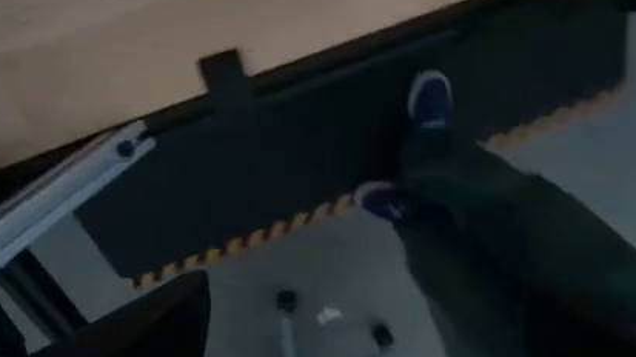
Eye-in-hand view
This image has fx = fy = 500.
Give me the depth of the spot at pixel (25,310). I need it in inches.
The camera is 14 in from the spot at pixel (25,310).

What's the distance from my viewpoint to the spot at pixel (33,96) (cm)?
I'd estimate 30 cm.

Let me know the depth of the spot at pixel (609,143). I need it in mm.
408 mm or so.

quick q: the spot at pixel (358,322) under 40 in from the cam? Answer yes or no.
yes

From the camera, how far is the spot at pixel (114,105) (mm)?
I'd say 310 mm.

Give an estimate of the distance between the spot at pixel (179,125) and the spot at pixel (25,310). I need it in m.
It comes to 0.18 m.

